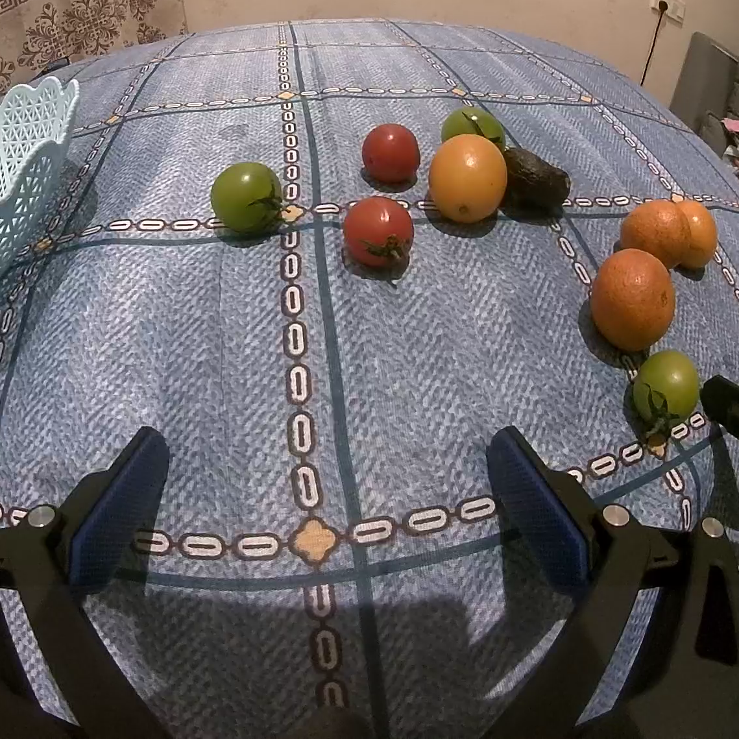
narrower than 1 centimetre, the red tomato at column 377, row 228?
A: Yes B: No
B

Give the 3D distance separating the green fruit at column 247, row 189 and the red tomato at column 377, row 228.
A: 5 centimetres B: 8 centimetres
A

